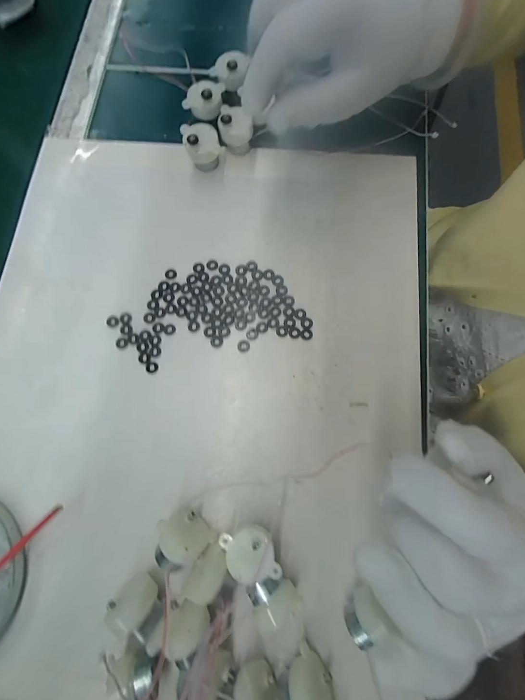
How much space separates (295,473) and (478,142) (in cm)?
45.5

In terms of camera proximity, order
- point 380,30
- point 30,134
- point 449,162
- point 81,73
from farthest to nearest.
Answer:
1. point 30,134
2. point 449,162
3. point 81,73
4. point 380,30

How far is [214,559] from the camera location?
19.4cm

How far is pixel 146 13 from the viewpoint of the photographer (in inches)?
13.29

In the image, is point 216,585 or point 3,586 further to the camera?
point 3,586

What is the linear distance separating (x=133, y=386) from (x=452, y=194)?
0.492 metres

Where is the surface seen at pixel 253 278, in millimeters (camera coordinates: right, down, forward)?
(-6, -65, 259)

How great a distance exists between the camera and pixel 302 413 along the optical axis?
0.761 ft

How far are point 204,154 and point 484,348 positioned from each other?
11.69 inches

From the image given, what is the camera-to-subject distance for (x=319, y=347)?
24.1cm

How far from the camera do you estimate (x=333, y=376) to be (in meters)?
0.233

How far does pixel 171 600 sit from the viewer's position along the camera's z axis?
0.200 meters

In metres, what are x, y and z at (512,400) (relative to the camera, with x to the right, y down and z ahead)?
(0.183, 0.037, 0.195)

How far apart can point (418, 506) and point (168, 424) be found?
0.615 ft

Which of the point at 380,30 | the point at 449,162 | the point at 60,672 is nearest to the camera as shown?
the point at 380,30

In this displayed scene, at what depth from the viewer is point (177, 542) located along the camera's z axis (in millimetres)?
189

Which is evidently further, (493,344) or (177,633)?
(493,344)

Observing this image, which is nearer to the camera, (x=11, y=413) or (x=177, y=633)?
(x=177, y=633)

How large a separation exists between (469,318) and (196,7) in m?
0.464

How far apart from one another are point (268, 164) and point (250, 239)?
8.5cm

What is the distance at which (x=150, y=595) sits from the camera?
0.636ft

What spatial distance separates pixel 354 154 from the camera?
280mm

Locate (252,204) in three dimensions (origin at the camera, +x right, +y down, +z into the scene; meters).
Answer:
(-0.008, -0.141, 0.275)
